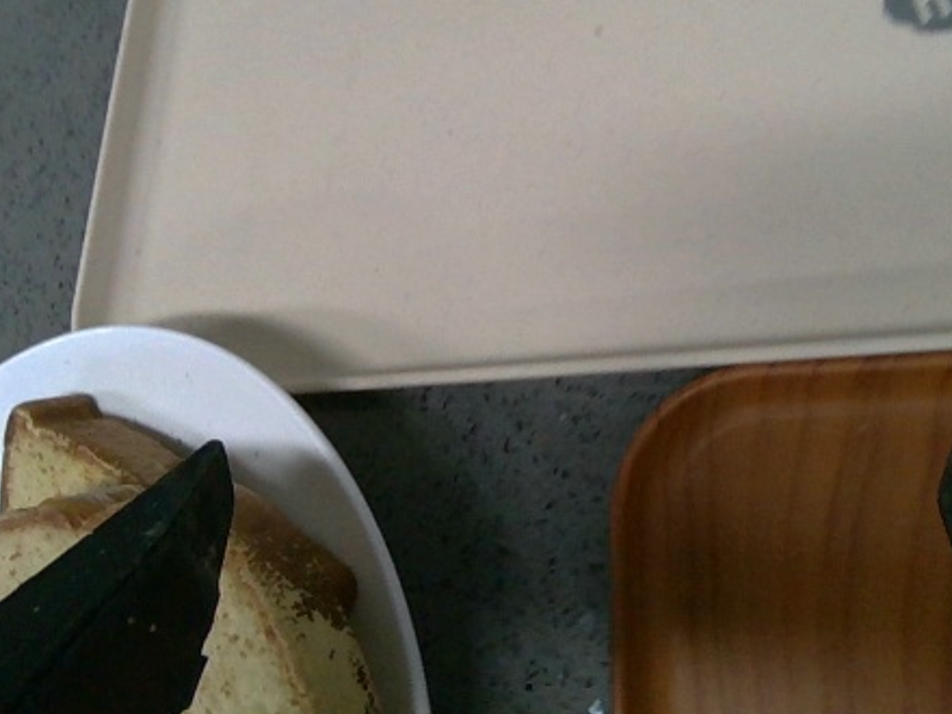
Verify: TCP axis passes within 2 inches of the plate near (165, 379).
no

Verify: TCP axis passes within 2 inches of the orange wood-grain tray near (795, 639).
no

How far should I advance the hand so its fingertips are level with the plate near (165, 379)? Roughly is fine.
4 inches

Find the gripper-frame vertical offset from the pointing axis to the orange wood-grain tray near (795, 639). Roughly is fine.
3 inches down

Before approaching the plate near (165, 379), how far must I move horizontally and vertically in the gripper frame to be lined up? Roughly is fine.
4 inches left, 3 inches down

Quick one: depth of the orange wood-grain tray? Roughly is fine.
7 inches

